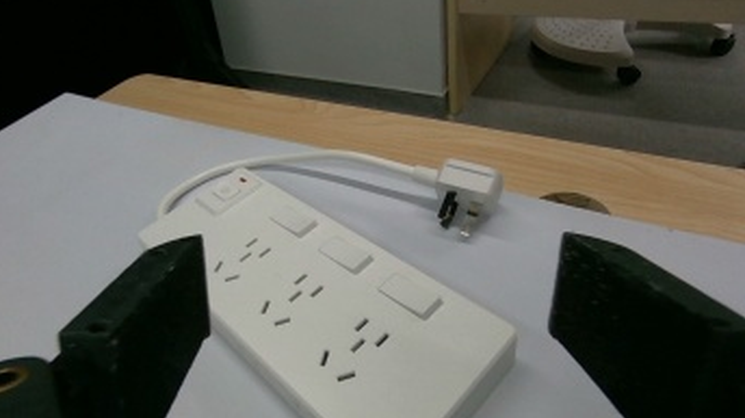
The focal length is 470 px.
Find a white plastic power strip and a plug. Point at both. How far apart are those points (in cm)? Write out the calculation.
White plastic power strip: at (347, 328), depth ≈ 21.7 cm
Plug: at (468, 180), depth ≈ 26.7 cm
Offset in the image plane ≈ 10.1 cm
Depth offset = 26.7 − 21.7 = 5.0 cm
Total distance = √(offset in the image plane² + depth offset²) = √(10.1² + 5.0²) = 11.3 cm
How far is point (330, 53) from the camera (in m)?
1.611
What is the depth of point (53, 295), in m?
0.304
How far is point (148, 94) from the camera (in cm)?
56.5
